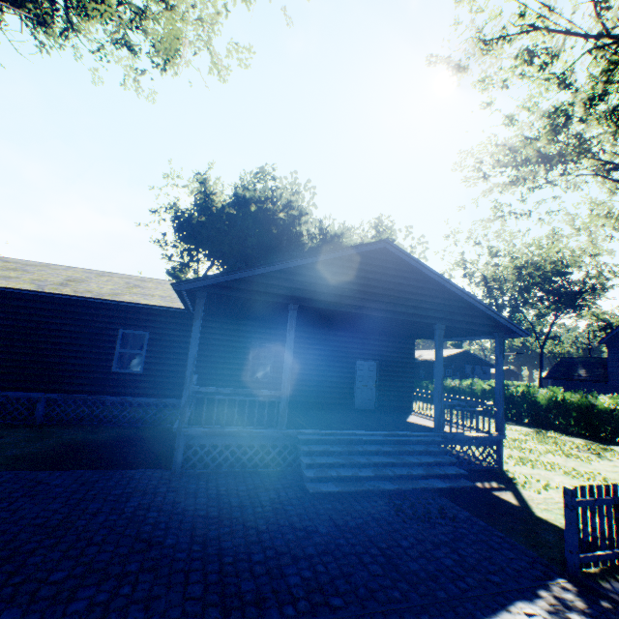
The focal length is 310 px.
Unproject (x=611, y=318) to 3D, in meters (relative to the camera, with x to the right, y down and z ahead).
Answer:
(59.69, 1.81, 61.12)

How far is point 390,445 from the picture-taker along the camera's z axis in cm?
880

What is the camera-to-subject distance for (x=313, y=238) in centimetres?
4491

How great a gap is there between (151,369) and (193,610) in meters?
9.73

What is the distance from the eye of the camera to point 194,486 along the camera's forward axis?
6.80 m

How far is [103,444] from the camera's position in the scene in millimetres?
9203

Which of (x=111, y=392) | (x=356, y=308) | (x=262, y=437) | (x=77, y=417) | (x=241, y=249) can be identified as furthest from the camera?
(x=241, y=249)

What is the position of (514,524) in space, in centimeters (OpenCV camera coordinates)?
(417, 439, 632)

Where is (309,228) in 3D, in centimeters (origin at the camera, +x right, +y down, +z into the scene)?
(-7, -1219, 4672)

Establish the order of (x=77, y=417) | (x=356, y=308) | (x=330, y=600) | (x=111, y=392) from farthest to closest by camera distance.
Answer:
(x=77, y=417)
(x=111, y=392)
(x=356, y=308)
(x=330, y=600)

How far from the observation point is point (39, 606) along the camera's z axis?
3.42 m

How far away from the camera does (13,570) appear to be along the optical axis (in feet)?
12.9

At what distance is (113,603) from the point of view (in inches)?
140

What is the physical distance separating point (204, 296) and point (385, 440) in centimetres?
661

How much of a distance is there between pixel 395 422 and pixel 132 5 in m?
19.0

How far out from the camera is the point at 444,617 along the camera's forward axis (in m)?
3.74

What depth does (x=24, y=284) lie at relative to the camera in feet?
34.5

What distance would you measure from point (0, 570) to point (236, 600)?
3.03 meters

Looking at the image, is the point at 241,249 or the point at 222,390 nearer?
the point at 222,390

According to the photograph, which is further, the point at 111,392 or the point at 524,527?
the point at 111,392

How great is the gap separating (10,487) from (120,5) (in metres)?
16.4

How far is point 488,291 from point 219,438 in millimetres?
48214

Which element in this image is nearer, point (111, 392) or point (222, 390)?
point (222, 390)
